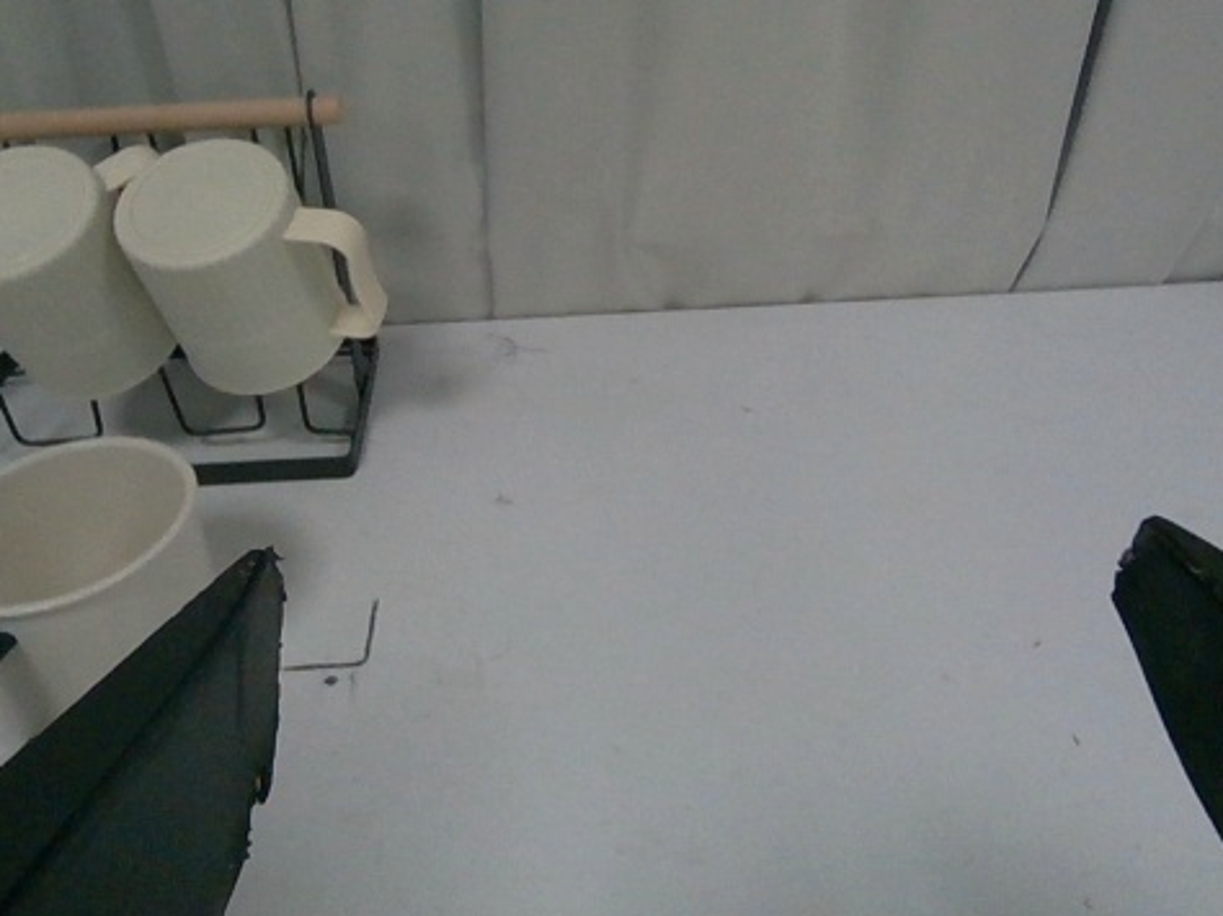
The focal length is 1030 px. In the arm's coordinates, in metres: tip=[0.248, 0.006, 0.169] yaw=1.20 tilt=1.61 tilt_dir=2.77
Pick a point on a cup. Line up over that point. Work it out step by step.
Cup: at (63, 558)
Where the gripper would land: below the image
Error right in the image ≈ -0.223 m
Error up in the image ≈ 0.245 m
Image right, in the arm's axes = (cos(yaw), sin(yaw)) = (cos(1.20), sin(1.20)) = (0.362, 0.932)
Image up, in the arm's axes = (-sin(yaw), cos(yaw)) = (-0.932, 0.362)
Move = error right * image right + error up * image up = -0.223 * (0.362, 0.932) + 0.245 * (-0.932, 0.362) = (-0.309, -0.119) m
New position = tip + move = (0.248, 0.006) + (-0.309, -0.119) = (-0.061, -0.113) m
Distance to move = sqrt((-0.309)^2 + (-0.119)^2) = 0.331 m
Already lined up (within 0.02 m)? 0.331 >= 0.02, so no
